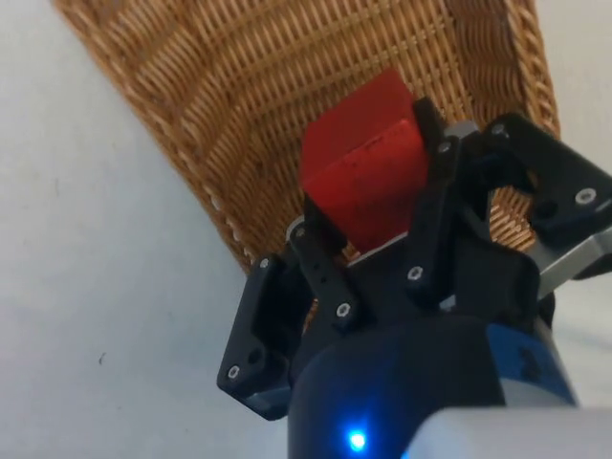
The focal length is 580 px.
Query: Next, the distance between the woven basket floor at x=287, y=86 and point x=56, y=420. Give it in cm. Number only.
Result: 39.4
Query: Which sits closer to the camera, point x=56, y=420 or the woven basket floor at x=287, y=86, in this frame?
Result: woven basket floor at x=287, y=86
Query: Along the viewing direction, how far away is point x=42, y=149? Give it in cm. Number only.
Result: 36.1
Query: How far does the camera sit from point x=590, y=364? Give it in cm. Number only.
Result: 53.7
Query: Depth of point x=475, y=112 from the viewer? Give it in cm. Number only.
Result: 35.3
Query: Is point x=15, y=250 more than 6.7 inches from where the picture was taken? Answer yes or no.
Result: yes
